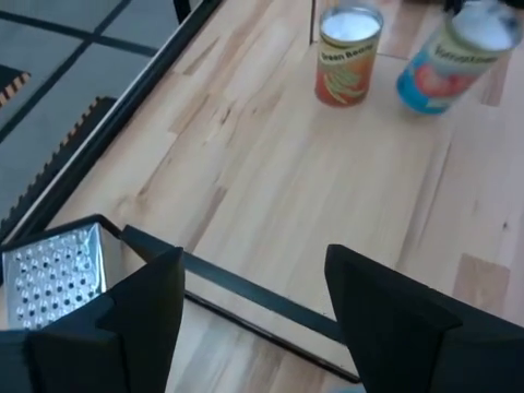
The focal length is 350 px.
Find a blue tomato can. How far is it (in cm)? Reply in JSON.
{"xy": [476, 36], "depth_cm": 31.1}
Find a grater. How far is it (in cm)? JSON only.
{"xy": [61, 266], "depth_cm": 38.1}
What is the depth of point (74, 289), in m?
0.37
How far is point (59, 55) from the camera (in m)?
2.15
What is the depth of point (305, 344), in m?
0.33
